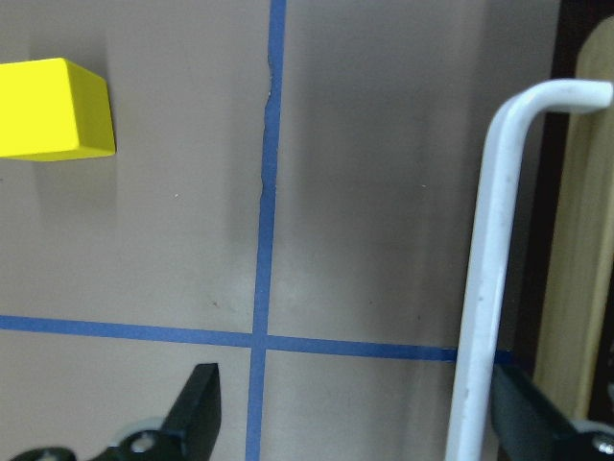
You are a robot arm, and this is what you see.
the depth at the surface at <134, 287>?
Roughly 298 mm.
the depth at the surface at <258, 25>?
Roughly 282 mm.
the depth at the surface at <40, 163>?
Roughly 290 mm.
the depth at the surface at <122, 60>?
Roughly 283 mm.
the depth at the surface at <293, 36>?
Roughly 282 mm.
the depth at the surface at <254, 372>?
Roughly 304 mm.
